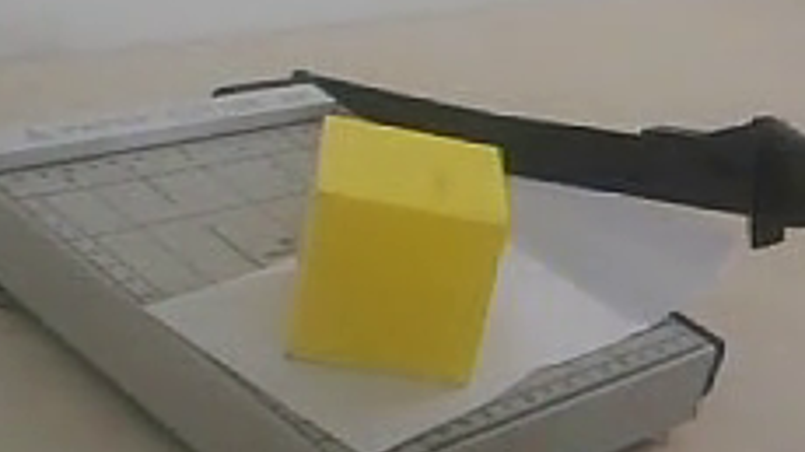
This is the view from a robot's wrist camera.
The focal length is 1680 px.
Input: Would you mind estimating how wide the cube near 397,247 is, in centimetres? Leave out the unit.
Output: 6.3
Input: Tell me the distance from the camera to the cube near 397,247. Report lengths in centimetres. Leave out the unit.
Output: 52.1
